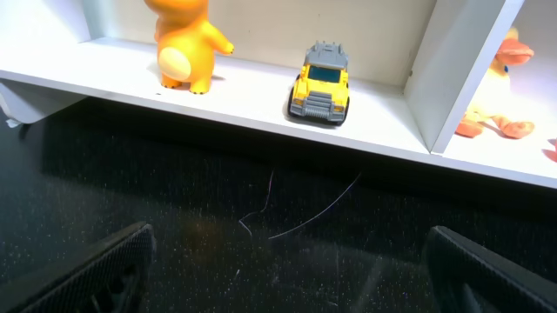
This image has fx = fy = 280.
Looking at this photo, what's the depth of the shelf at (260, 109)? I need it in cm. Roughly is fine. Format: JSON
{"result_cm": 32}

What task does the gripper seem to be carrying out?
It seems to be facing a shelf of toys, perhaps to pick one up, though the exact task isn't clear.

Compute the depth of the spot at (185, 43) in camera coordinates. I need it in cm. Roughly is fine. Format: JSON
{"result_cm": 30}

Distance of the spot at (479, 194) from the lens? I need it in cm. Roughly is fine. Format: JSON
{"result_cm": 39}

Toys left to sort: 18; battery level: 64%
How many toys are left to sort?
There are 18 toys left to sort.

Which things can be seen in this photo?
White shelf, toy truck, orange figure, duck-like toy, dark surface, gripper fingers

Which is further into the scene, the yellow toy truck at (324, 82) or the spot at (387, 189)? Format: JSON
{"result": "spot at (387, 189)"}

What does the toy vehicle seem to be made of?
Plastic

